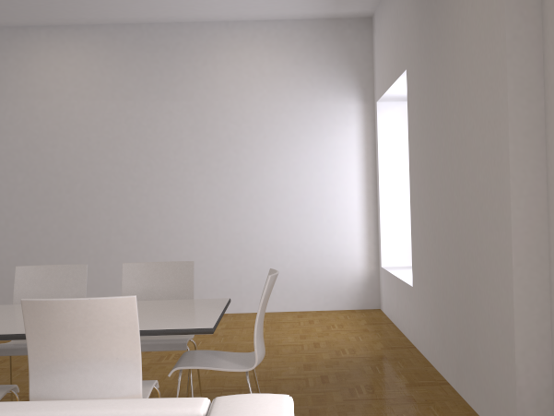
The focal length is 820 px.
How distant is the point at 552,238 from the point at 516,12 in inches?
44.4

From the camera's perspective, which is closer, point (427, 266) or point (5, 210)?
point (427, 266)

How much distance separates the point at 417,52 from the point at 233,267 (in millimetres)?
4092

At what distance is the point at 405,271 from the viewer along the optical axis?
8826 mm

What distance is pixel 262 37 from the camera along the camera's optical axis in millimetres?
9787

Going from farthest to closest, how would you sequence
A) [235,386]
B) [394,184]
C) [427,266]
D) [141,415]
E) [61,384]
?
[394,184], [427,266], [235,386], [61,384], [141,415]

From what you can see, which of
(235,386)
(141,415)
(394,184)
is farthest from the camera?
(394,184)

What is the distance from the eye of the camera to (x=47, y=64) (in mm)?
9817

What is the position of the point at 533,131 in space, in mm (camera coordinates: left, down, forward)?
(-1270, -379, 4017)

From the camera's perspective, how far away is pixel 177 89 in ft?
32.2

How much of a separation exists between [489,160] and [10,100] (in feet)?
22.9

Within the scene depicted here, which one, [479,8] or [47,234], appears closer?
[479,8]

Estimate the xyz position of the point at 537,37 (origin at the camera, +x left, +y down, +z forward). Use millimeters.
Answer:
(-1293, -845, 4014)

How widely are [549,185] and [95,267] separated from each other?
6863 mm

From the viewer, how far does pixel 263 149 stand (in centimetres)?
979

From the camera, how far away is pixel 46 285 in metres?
5.41

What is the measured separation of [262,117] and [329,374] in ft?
14.3

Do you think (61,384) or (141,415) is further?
(61,384)

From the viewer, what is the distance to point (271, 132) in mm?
9794

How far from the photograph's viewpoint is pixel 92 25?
386 inches

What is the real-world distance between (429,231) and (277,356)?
5.59 ft

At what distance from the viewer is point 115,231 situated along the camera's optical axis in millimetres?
9817

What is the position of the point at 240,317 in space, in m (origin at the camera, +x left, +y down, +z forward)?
(0.42, 1.26, 9.41)
